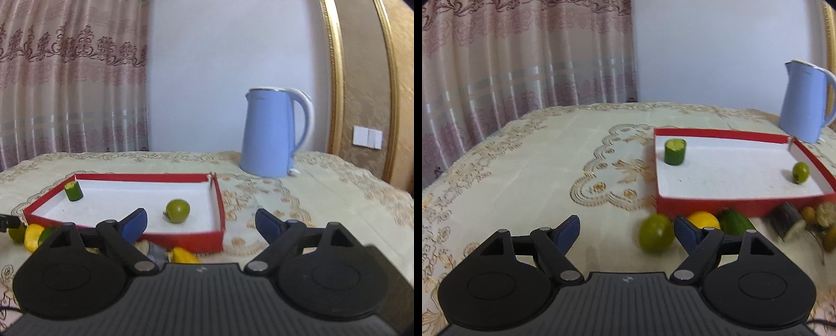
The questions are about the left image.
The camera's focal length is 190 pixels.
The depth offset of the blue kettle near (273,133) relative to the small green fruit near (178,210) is 0.19 metres.
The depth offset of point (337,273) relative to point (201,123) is -1.20 metres.
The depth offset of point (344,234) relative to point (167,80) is -1.20 metres.
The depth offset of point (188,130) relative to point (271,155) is 0.83 metres.
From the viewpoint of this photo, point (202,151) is 1.28 metres away.
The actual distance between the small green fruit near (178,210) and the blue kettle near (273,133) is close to 0.32 metres.
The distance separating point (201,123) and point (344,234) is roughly 1.21 metres.
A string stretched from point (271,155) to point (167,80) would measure 1.07 metres.
